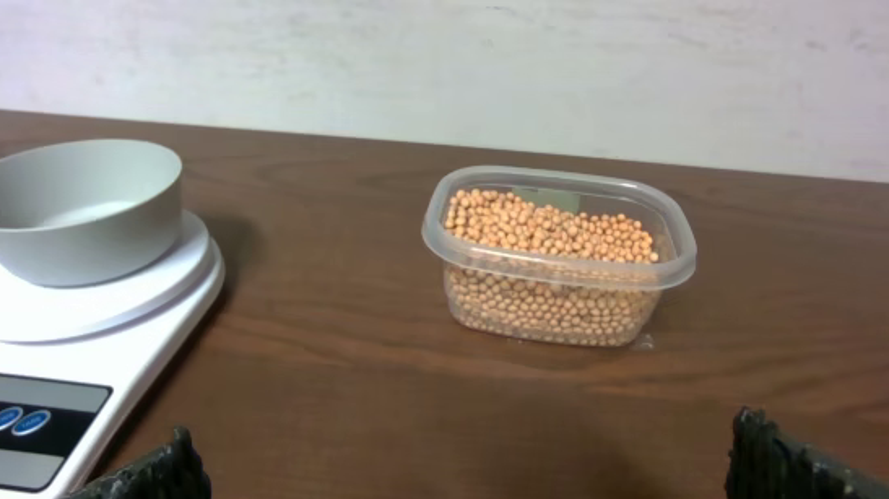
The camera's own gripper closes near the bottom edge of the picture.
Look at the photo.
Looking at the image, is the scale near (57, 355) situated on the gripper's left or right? Hmm, left.
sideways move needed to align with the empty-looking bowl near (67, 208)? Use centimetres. Just about 26 cm left.
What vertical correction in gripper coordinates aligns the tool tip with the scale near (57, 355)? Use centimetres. Move the gripper 8 cm down.
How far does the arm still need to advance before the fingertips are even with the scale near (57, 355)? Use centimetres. Approximately 17 cm.
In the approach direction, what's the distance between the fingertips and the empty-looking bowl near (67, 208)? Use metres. 0.27 m more.
